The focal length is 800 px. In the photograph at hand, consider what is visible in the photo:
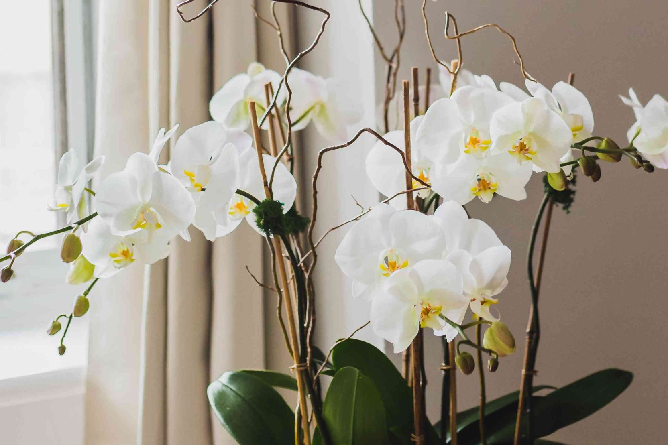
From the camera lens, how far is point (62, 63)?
4.83ft

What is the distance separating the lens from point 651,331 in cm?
128

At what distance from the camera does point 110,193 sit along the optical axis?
0.61 meters

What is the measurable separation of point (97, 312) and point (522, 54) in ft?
2.40

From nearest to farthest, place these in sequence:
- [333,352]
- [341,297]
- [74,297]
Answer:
[333,352] → [341,297] → [74,297]

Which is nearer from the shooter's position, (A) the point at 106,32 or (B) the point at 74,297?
(A) the point at 106,32

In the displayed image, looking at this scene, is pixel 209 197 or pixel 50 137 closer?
pixel 209 197

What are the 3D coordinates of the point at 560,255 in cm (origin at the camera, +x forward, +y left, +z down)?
(121, -35, 5)

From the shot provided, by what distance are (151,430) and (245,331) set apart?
0.63 feet

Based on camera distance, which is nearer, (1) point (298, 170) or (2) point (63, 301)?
(1) point (298, 170)

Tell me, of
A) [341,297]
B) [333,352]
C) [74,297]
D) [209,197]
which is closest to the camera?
[209,197]

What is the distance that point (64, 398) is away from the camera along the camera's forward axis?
126 cm

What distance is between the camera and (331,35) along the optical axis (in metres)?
1.11

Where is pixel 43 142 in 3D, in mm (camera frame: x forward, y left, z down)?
(1516, 530, -147)

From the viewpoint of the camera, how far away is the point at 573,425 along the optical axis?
1.27m

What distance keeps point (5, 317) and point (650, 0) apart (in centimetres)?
119

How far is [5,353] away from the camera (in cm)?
132

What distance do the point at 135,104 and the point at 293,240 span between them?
0.49 meters

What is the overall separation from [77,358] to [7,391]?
0.11m

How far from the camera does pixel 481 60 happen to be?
1.10m

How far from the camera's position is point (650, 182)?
1.26 metres

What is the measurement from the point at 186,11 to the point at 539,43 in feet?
1.65

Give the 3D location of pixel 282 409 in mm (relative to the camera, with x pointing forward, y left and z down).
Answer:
(817, 52, 191)
